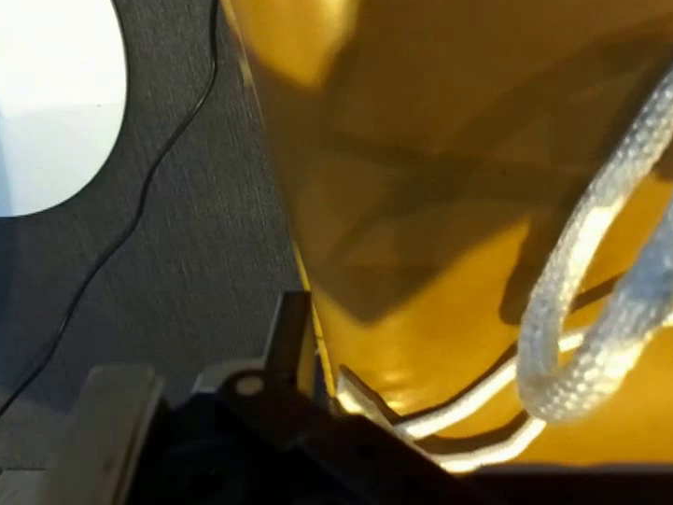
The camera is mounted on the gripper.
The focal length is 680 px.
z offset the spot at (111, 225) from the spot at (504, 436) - 86.5 centimetres
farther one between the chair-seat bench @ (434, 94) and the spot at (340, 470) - the chair-seat bench @ (434, 94)
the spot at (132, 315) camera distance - 123.8 centimetres
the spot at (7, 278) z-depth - 124.7 centimetres
